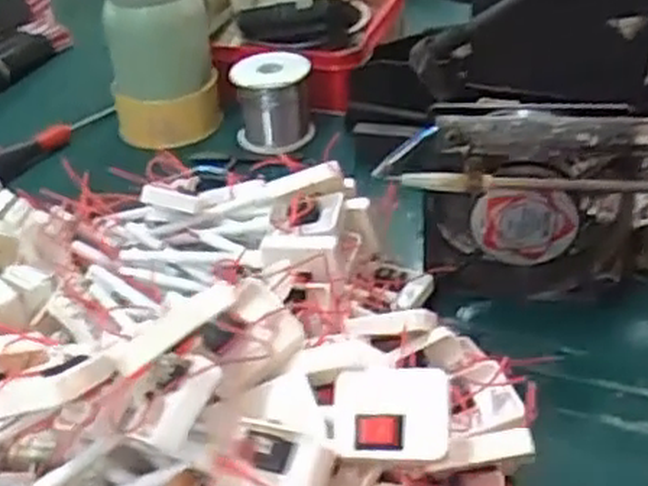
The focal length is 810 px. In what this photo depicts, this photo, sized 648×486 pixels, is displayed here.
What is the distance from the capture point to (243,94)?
2.216ft

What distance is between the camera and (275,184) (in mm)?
518

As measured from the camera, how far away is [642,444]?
434 mm

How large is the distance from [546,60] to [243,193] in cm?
29.3

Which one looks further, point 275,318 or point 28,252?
point 28,252

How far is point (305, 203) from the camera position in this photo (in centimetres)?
50.9

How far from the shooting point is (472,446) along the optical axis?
358 millimetres

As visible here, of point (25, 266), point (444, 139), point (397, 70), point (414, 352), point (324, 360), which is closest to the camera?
point (444, 139)

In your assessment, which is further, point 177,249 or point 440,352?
point 177,249

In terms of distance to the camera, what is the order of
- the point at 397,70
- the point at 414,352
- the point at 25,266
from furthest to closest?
the point at 397,70
the point at 25,266
the point at 414,352

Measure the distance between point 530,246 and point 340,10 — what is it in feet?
1.105

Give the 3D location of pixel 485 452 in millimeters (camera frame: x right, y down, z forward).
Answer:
(69, 90, 358)

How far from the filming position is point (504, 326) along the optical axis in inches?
19.91

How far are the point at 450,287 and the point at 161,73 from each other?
329mm

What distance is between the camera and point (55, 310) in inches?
18.99

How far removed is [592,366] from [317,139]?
32.5cm

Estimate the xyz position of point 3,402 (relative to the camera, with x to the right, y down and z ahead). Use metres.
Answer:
(-0.118, 0.059, 0.293)

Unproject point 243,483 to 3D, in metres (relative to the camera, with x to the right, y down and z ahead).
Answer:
(-0.031, 0.092, 0.313)

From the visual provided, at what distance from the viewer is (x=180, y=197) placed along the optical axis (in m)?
0.507

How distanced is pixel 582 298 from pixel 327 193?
0.564 feet

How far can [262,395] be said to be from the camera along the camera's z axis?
1.164 ft

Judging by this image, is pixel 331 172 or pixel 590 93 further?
pixel 590 93

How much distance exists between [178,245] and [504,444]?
25.3 cm
